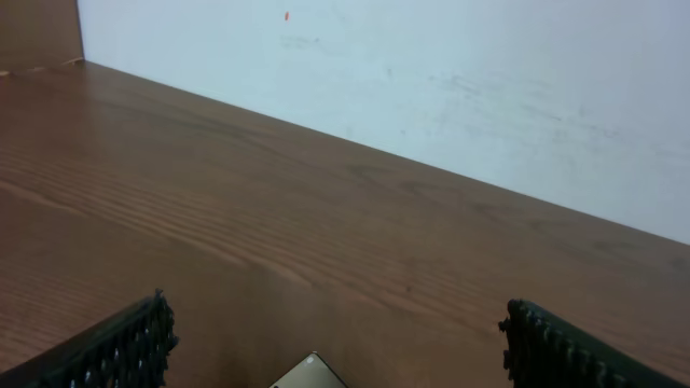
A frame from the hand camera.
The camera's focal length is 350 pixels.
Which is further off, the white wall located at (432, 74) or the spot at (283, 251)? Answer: the white wall located at (432, 74)
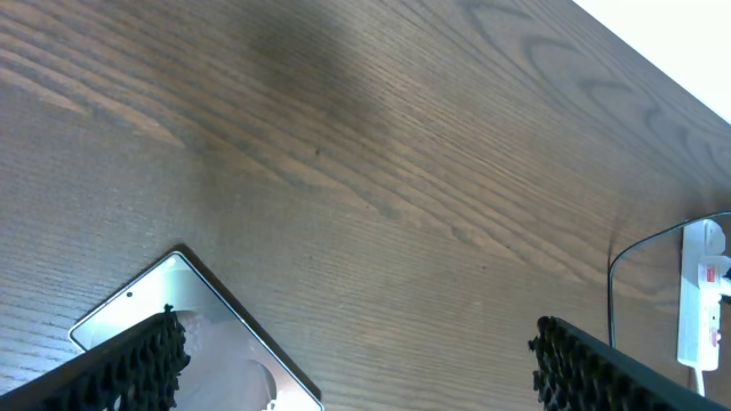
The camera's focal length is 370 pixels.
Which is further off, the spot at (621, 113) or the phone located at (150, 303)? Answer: the spot at (621, 113)
